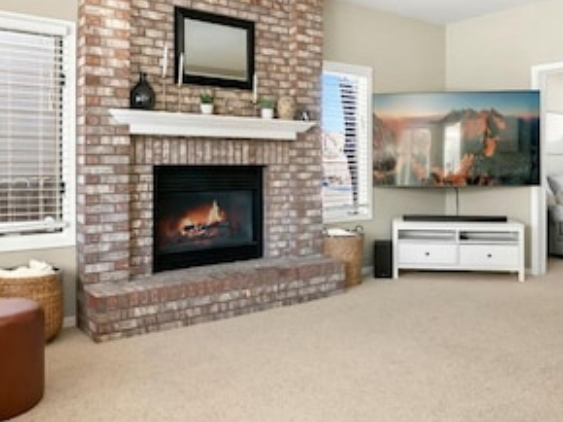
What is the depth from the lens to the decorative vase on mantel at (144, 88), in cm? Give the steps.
Edges: (142, 71), (142, 110)
Actual size across the view ≈ 26.9 cm
Size in the image = 110 - 71 = 39 px
Focal length ≈ 560 px
Distance = focal length × actual size / size in the image = 560 × 26.9 / 39 = 386.3 cm
